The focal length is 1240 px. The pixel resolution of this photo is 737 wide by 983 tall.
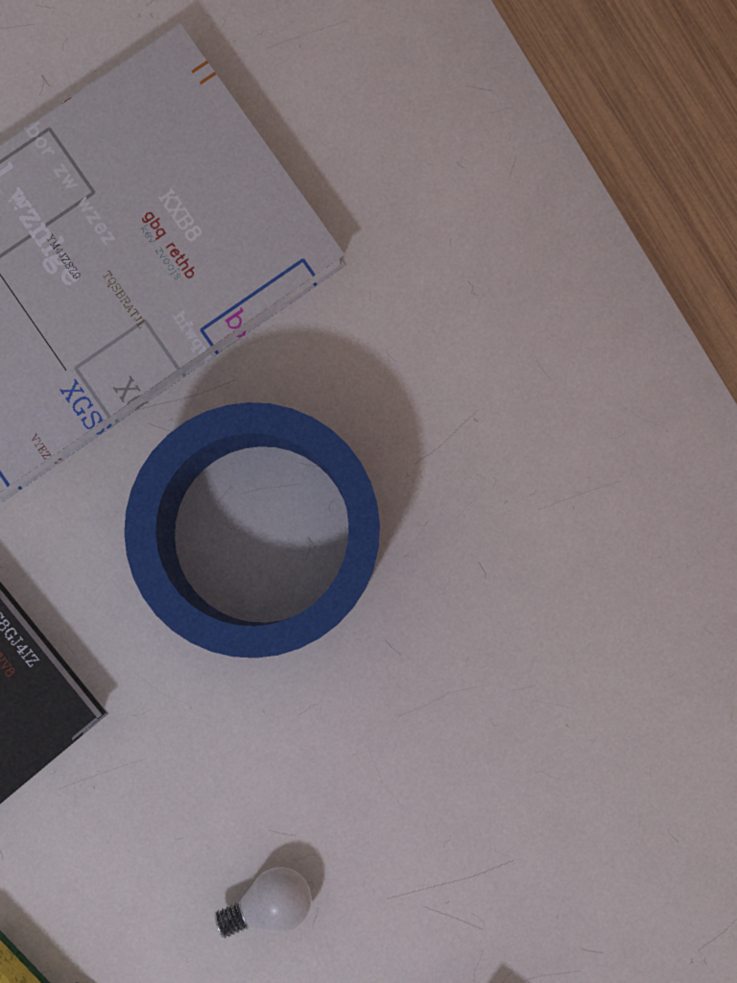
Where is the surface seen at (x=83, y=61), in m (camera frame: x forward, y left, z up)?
(0.551, 0.127, 0.191)

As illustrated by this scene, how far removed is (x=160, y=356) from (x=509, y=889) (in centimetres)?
26.9

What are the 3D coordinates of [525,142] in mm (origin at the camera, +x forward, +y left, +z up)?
(548, -69, 154)

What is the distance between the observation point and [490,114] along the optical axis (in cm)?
54.9

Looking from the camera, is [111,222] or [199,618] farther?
[111,222]

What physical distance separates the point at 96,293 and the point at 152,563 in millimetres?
122

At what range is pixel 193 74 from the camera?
1.743 ft

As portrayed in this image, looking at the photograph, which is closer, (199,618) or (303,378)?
(199,618)

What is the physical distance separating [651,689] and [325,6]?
333 mm

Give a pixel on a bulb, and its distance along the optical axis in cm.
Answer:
[268,904], 49.9 cm

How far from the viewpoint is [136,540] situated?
1.599ft

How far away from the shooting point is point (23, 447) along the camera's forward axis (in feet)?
1.70

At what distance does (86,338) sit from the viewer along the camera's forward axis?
52.3 cm

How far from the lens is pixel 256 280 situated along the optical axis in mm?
525

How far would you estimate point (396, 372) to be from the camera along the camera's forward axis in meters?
0.54

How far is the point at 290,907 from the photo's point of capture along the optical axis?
499 mm

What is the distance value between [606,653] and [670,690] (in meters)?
0.03

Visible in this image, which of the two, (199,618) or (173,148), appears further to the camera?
(173,148)
